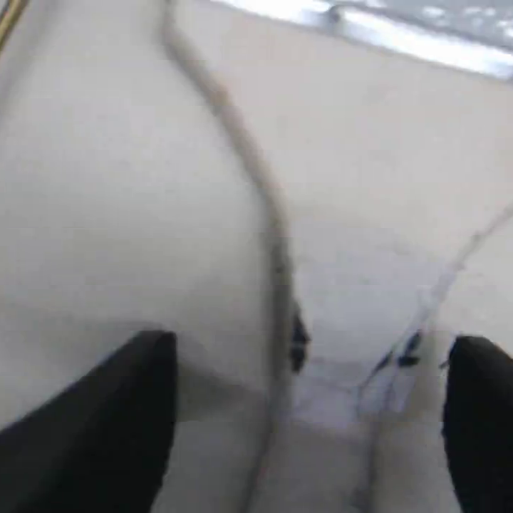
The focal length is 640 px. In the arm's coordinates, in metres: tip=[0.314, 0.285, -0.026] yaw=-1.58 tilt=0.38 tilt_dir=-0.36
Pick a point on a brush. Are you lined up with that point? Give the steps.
Brush: pixel (358, 298)
Where the gripper would land: (310, 375)
Offset right in the picture ≈ 0.010 m
Offset up in the picture ≈ 0.015 m
Picture right, in the arm's axes = (cos(yaw), sin(yaw)) = (cos(-1.58), sin(-1.58)) = (-0.009, -1.000)
Picture up, in the arm's axes = (-sin(yaw), cos(yaw)) = (1.000, -0.009)
Move = offset right · picture right + offset up · picture up = 0.010 · (-0.009, -1.000) + 0.015 · (1.000, -0.009) = (0.015, -0.010) m
Target = tip + move = (0.314, 0.285) + (0.015, -0.010) = (0.329, 0.275) m
Distance to move = √(0.015² + (-0.010)²) = 0.018 m
Lined up (within 0.02 m)? 0.018 < 0.02, so yes
